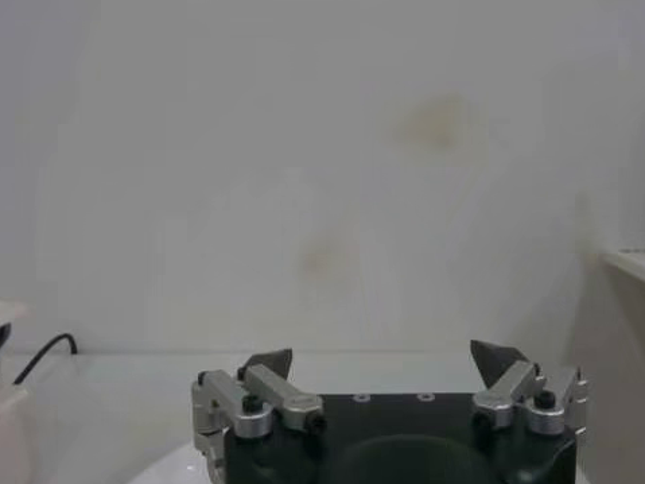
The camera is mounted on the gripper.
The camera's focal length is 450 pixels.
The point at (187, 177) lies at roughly 59.9 cm from the camera.
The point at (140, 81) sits 57.5 cm from the camera.
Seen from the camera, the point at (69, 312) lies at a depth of 65.3 cm.
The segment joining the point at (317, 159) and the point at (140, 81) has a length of 23.8 cm.
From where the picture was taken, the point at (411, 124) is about 56.6 cm away.
